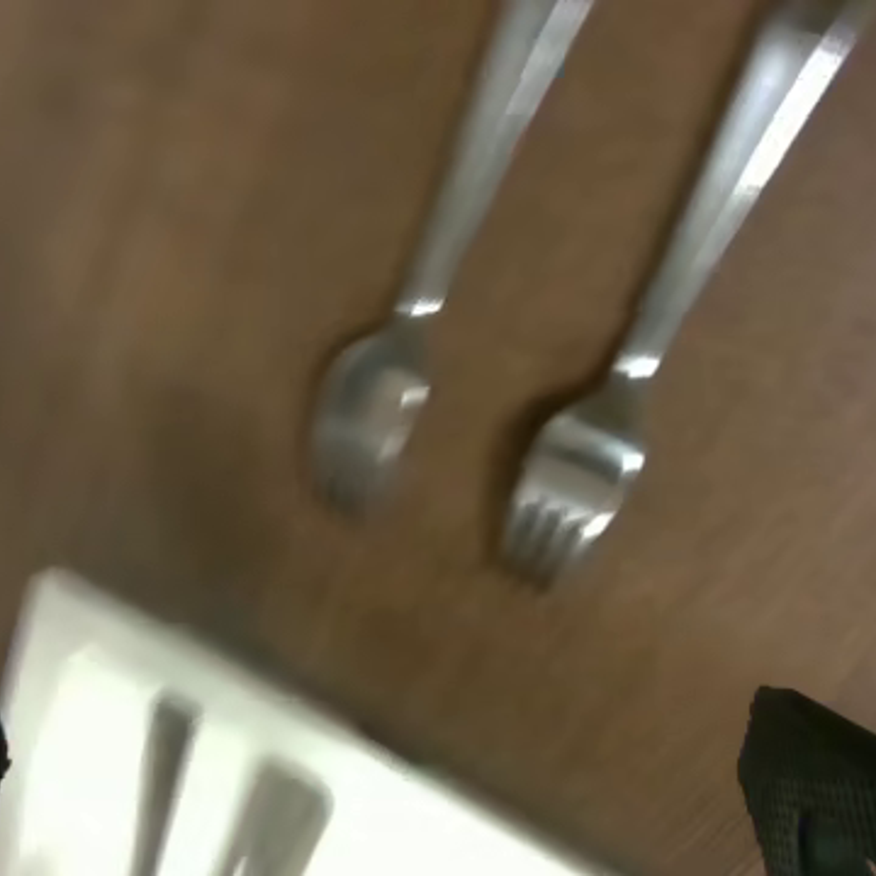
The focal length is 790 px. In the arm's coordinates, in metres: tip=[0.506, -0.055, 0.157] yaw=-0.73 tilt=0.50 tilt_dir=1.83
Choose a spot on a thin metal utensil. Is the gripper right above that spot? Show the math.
Thin metal utensil: pixel (582, 465)
Spot straight below the gripper: (581, 476)
Gap right in the image ≈ 0.000 m
Gap up in the image ≈ 0.003 m
Image right, in the arm's axes = (cos(yaw), sin(yaw)) = (cos(-0.73), sin(-0.73)) = (0.745, -0.667)
Image up, in the arm's axes = (-sin(yaw), cos(yaw)) = (0.667, 0.745)
Move = gap right × image right + gap up × image up = 0.000 × (0.745, -0.667) + 0.003 × (0.667, 0.745) = (0.002, 0.002) m
Goal = tip + move = (0.506, -0.055) + (0.002, 0.002) = (0.508, -0.053) m
Length of the move = √(0.002² + 0.002²) = 0.003 m
Lined up (within 0.02 m)? 0.003 < 0.02, so yes
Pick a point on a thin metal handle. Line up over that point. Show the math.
Thin metal handle: pixel (453, 217)
Spot straight below the gripper: (581, 476)
Gap right in the image ≈ -0.040 m
Gap up in the image ≈ 0.076 m
Image right, in the arm's axes = (cos(yaw), sin(yaw)) = (cos(-0.73), sin(-0.73)) = (0.745, -0.667)
Image up, in the arm's axes = (-sin(yaw), cos(yaw)) = (0.667, 0.745)
Move = gap right × image right + gap up × image up = -0.040 × (0.745, -0.667) + 0.076 × (0.667, 0.745) = (0.021, 0.083) m
Goal = tip + move = (0.506, -0.055) + (0.021, 0.083) = (0.527, 0.028) m
Length of the move = √(0.021² + 0.083²) = 0.086 m
Lined up to begin with (within 0.02 m)? 0.086 ≥ 0.02, so no
